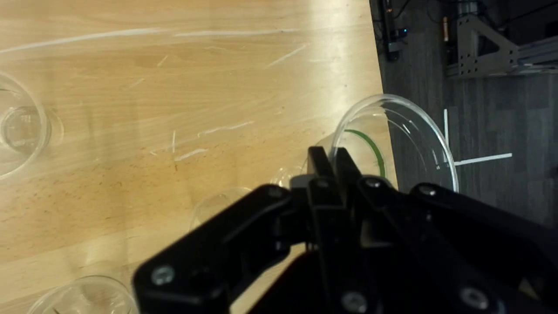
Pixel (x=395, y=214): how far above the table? 34.7 centimeters.
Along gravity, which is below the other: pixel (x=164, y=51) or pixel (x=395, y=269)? Pixel (x=164, y=51).
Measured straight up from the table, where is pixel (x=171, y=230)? 0.0 centimeters.
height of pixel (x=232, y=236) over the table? 33.3 centimeters.
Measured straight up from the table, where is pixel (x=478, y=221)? 35.3 centimeters.
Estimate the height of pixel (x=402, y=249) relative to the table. 35.7 centimeters.
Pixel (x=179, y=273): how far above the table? 34.4 centimeters.
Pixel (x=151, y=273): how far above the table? 34.2 centimeters.
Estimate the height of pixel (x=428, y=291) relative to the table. 37.1 centimeters.
